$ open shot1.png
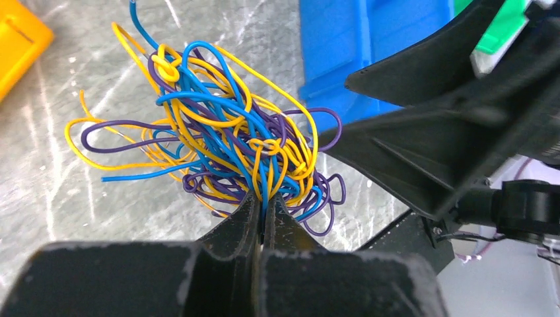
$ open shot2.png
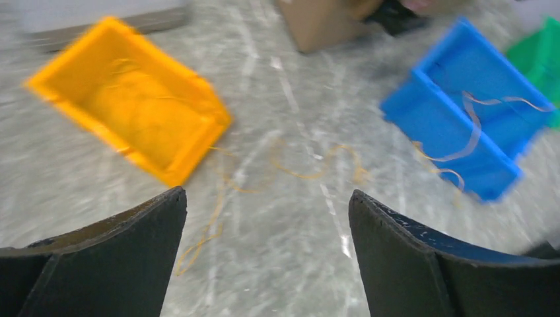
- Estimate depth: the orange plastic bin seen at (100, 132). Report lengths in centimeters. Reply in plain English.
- The depth is 29.1 centimetres.
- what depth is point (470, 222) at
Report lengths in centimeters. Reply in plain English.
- Its depth is about 47.0 centimetres.
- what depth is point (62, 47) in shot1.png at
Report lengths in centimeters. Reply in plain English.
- About 24.1 centimetres.
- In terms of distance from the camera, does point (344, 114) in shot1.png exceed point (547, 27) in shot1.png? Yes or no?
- yes
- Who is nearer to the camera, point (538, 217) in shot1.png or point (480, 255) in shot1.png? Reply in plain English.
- It's point (538, 217) in shot1.png.
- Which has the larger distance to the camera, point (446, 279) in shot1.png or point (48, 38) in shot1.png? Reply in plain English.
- Point (446, 279) in shot1.png sits farther back.
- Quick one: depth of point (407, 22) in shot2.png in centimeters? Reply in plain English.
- 33.6 centimetres or so.
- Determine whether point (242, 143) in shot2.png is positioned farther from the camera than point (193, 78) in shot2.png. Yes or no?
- yes
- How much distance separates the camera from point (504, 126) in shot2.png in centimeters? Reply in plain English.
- Maybe 48.4 centimetres.
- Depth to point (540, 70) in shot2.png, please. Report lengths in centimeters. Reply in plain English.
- Depth: 51.9 centimetres.
